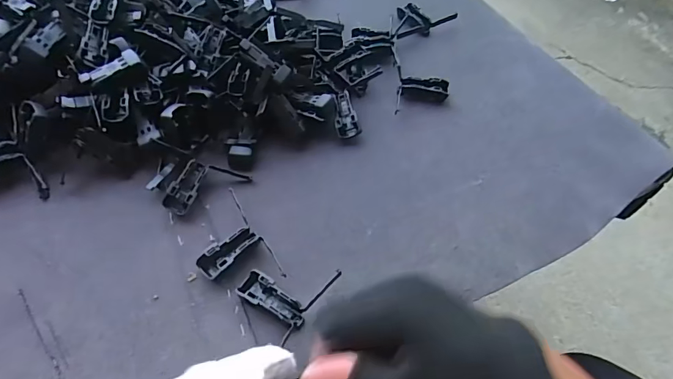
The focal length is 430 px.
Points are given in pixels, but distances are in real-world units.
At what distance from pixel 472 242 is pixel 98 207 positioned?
298mm

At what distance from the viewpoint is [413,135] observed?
393mm

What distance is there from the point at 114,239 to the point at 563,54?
4.487ft

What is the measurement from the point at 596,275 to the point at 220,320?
87.1cm

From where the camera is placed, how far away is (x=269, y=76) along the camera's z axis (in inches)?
13.53

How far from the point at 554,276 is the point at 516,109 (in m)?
0.60

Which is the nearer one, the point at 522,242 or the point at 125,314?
the point at 125,314

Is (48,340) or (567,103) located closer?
(48,340)

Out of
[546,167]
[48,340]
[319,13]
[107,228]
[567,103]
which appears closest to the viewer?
[48,340]

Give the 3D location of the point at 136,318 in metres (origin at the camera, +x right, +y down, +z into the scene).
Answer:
(-0.137, 0.088, 0.289)

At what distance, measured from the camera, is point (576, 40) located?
134.0 cm

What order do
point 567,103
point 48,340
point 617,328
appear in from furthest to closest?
1. point 617,328
2. point 567,103
3. point 48,340

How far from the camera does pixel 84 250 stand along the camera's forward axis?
314 mm

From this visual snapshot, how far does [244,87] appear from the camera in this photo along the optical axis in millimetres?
354

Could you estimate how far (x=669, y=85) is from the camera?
1282 mm

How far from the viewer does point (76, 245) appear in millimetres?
317

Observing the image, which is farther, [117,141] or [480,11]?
[480,11]

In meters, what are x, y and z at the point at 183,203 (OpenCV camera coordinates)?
(-0.119, 0.011, 0.328)

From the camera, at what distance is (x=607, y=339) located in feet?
2.76

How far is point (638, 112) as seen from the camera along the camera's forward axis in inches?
46.84

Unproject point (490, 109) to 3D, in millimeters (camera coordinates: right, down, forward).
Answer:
(149, -77, 419)

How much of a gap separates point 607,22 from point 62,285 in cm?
163.4

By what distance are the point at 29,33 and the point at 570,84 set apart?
0.50 meters
